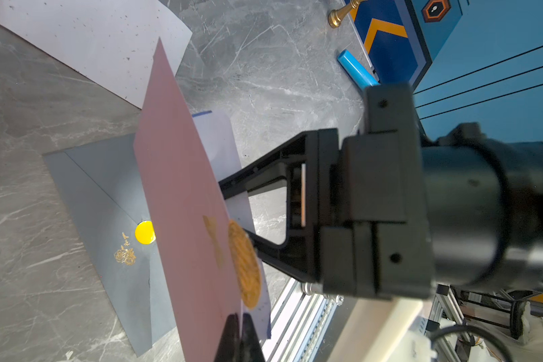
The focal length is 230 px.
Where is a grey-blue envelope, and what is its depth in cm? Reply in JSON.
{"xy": [100, 189], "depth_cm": 24.0}
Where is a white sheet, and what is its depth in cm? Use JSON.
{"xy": [82, 37], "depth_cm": 23.8}
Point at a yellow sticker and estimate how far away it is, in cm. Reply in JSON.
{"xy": [142, 232], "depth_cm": 26.1}
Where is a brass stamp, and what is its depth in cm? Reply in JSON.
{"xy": [341, 14], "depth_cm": 43.4}
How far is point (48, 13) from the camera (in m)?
0.224
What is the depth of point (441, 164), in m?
0.087
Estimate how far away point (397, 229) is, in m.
0.065
